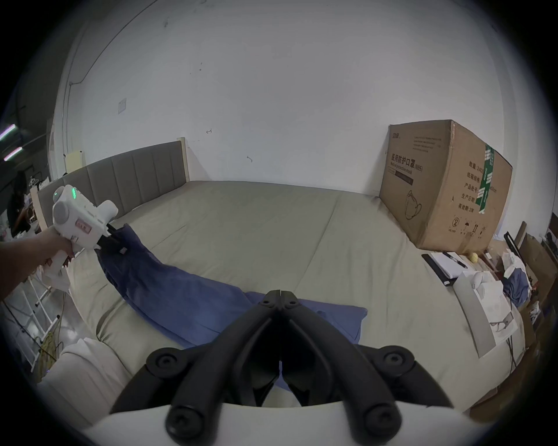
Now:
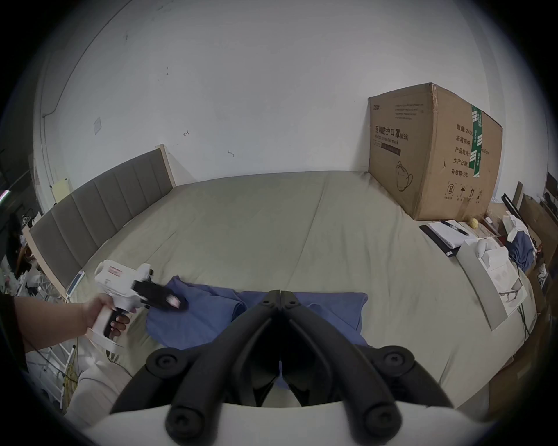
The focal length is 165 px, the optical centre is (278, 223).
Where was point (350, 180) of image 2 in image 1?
[361, 203]
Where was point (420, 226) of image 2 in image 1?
[422, 255]
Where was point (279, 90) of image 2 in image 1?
[306, 106]
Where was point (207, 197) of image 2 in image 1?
[220, 196]
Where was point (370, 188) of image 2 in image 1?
[379, 213]
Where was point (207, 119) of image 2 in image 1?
[232, 121]
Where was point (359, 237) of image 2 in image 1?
[364, 258]
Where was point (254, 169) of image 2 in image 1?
[269, 178]
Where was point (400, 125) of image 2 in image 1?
[416, 156]
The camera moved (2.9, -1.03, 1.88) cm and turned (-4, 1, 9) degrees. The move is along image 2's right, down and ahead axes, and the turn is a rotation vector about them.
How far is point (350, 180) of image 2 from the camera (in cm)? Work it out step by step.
Same point in image 1: (361, 203)
Lens distortion: too large to triangulate
Depth by eye ≈ 82.2 cm
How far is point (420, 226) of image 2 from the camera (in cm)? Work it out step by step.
Same point in image 1: (422, 255)
Lens distortion: too large to triangulate
Depth by eye ≈ 44.1 cm
